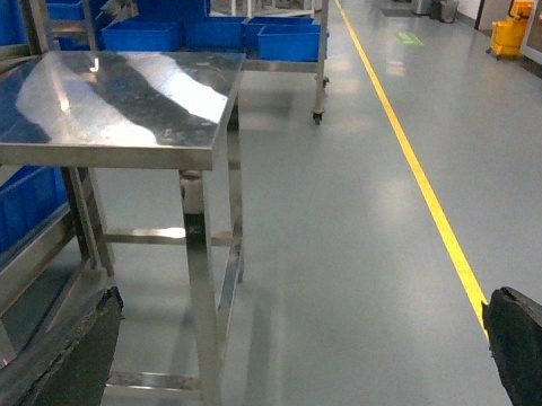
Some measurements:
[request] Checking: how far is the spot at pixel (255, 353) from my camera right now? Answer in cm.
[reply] 134 cm.
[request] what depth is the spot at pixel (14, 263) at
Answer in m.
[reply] 1.21 m.
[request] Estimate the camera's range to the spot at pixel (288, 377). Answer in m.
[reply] 1.27 m.
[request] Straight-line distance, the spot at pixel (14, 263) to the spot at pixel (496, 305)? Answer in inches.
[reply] 53 in.
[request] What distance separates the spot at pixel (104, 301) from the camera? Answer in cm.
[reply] 9 cm.
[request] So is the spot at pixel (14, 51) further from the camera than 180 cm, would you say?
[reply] No.
